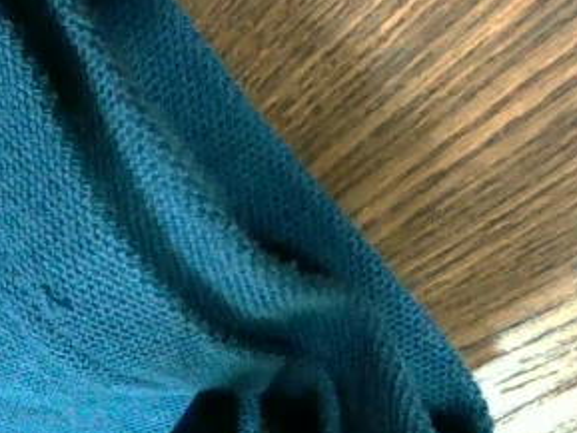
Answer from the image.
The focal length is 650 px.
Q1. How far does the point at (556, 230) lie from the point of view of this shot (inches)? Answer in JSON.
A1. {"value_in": 3}

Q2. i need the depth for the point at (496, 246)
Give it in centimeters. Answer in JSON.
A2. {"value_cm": 8}

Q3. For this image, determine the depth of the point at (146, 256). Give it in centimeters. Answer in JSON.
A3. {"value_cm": 8}

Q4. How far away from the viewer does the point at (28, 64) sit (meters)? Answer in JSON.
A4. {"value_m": 0.07}

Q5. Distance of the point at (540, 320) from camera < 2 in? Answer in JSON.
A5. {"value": false}

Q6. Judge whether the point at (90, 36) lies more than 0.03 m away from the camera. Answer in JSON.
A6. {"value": true}

